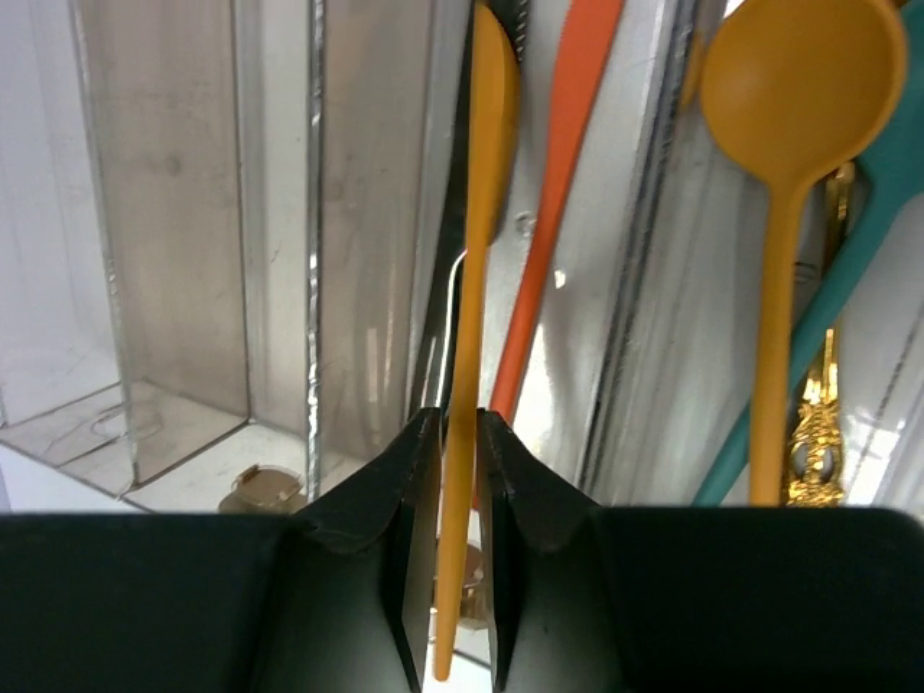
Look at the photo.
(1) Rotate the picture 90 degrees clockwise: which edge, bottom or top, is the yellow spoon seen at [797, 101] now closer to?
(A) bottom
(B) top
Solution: A
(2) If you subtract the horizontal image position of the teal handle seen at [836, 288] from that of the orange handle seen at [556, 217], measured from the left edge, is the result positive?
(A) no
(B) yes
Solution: A
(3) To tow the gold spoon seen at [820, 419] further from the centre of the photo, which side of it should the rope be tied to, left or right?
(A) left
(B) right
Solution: B
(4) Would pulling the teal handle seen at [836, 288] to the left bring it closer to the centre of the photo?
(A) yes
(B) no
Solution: A
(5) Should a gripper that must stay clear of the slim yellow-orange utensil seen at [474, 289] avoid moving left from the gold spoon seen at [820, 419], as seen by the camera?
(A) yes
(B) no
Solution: A
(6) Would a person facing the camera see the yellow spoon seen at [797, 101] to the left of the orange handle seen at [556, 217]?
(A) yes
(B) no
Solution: A
